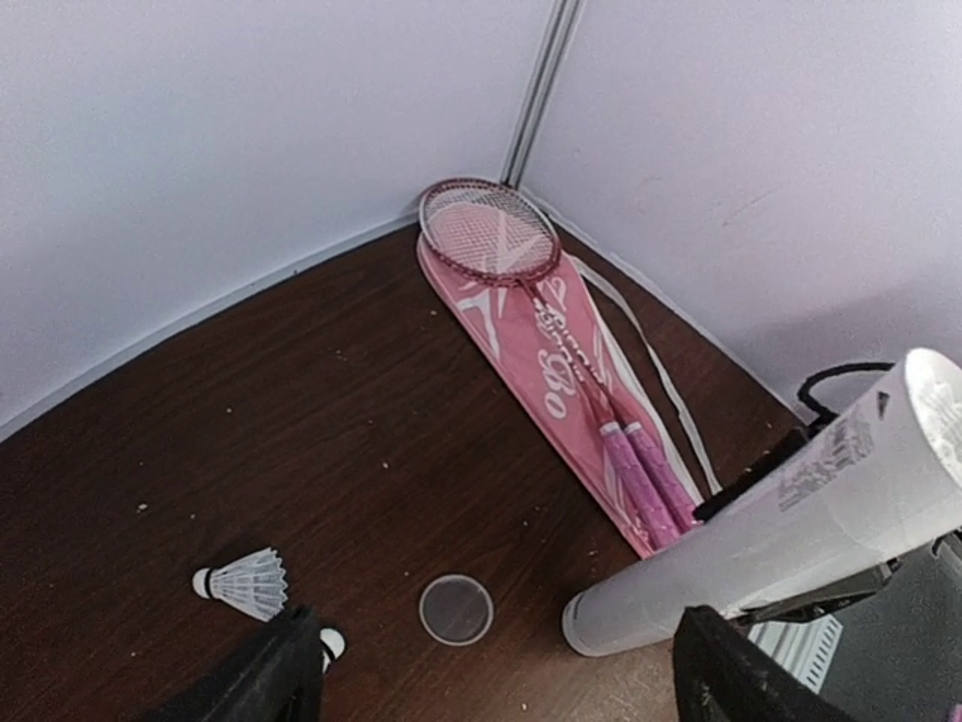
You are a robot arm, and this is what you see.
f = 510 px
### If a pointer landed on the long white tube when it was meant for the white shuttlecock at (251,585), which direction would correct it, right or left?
Left.

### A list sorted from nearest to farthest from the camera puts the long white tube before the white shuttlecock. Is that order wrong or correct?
Correct.

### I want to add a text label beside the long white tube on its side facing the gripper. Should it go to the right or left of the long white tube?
Left.

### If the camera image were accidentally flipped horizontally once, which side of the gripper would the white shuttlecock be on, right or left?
Right.

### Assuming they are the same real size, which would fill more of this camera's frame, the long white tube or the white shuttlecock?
The long white tube.

